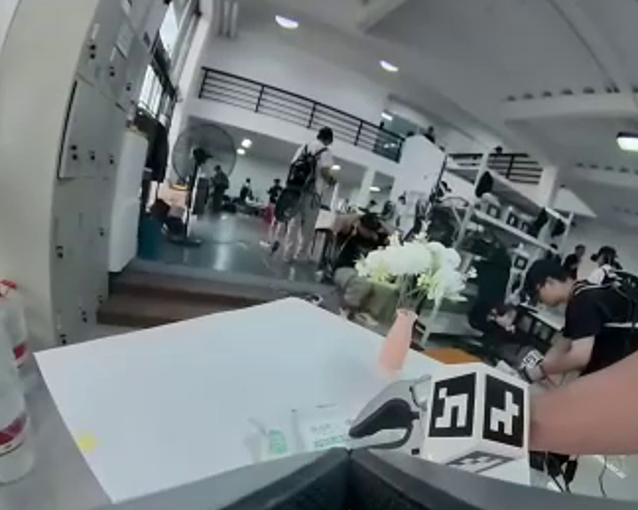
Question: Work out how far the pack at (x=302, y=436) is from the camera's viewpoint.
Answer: 31.8 centimeters

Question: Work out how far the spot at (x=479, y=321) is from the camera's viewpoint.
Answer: 281.0 centimeters

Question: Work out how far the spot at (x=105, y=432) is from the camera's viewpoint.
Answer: 28.0 centimeters

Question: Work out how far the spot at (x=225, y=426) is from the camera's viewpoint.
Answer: 34.8 centimeters

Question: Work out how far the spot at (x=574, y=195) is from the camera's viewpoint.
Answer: 375.6 centimeters

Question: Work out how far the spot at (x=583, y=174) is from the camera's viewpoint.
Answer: 331.1 centimeters

